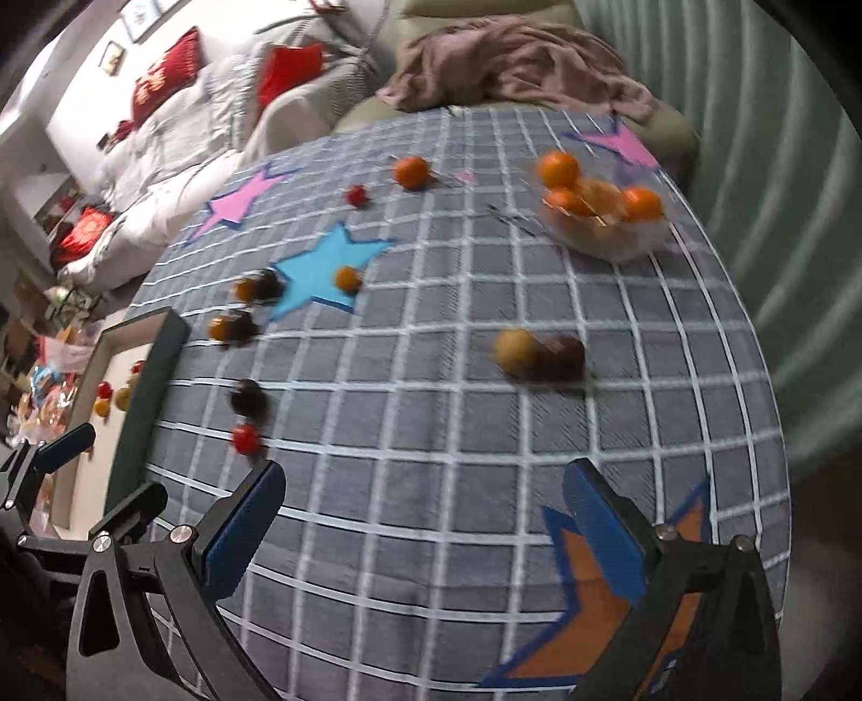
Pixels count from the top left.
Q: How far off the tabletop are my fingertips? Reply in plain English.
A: I'd estimate 0.045 metres.
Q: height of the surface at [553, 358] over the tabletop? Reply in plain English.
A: It's 0.017 metres up.
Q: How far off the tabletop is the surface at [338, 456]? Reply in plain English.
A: Its height is 0.000 metres.
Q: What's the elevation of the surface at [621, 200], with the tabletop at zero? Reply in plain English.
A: It's 0.049 metres up.
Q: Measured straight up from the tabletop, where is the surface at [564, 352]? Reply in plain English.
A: It's 0.020 metres up.
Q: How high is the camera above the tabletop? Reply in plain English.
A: It's 0.173 metres up.
